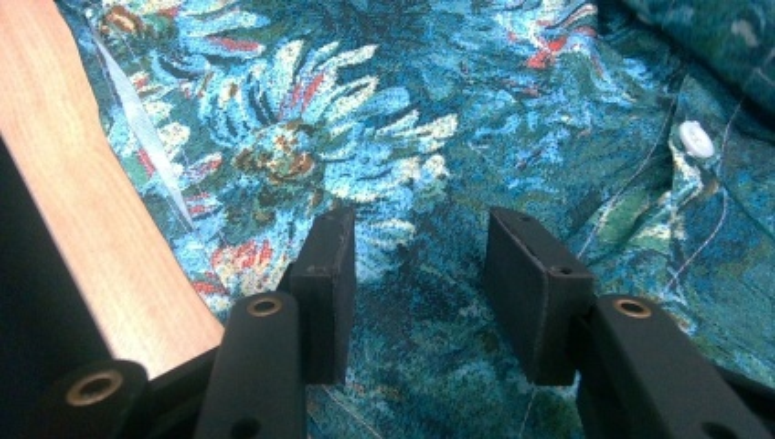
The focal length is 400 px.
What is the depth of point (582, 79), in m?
0.144
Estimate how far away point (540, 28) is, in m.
0.152
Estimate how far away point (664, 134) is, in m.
0.135
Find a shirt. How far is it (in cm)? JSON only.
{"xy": [439, 138], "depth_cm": 13.8}
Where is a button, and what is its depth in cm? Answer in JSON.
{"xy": [695, 139], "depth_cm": 13.2}
